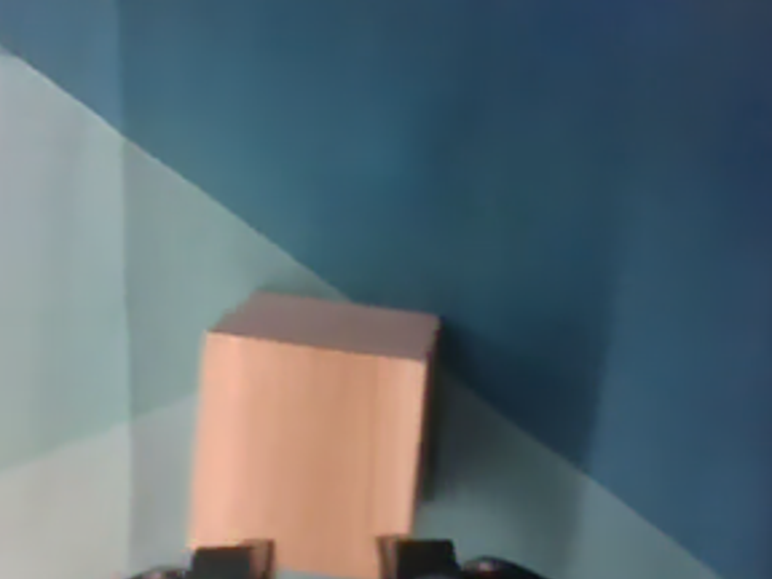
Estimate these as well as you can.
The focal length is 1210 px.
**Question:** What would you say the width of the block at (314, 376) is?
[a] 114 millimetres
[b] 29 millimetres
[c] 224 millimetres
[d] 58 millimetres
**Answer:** [d]

